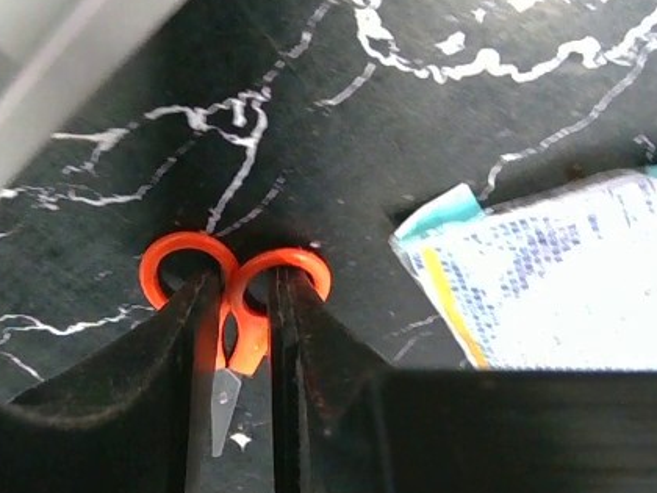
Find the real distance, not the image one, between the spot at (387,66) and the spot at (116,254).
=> 7.6 cm
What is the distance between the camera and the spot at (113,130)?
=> 12.1 cm
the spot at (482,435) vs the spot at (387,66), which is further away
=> The spot at (387,66)
